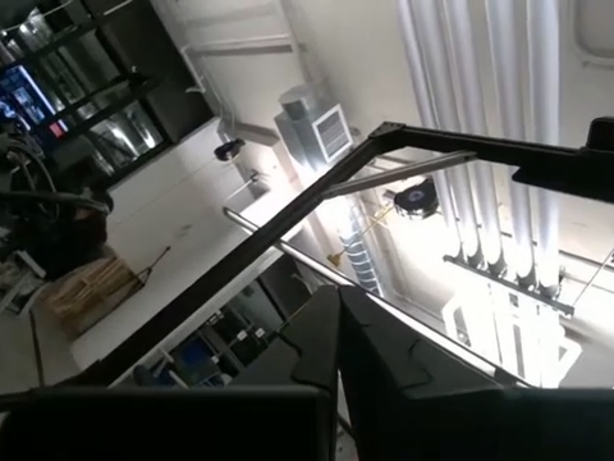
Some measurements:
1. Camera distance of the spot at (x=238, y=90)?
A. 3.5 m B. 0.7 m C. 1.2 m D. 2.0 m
A. 3.5 m
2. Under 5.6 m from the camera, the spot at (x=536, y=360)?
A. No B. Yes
B. Yes
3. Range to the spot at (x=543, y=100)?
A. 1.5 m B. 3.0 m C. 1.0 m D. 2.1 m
A. 1.5 m
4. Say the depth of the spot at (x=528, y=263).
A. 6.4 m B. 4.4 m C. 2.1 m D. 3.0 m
C. 2.1 m
